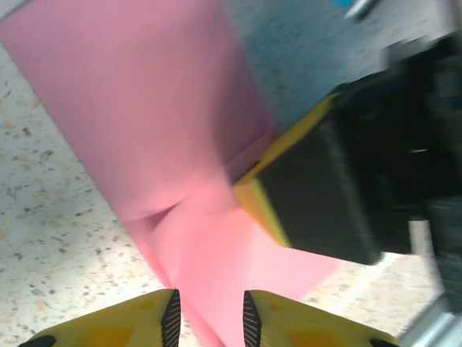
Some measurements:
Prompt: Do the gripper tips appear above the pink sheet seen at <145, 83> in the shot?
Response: No

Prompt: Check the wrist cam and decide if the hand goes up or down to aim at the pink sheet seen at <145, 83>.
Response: Up

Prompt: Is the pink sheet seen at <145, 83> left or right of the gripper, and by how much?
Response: Left: 1.2 in

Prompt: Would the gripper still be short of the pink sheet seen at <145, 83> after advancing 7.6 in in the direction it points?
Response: No

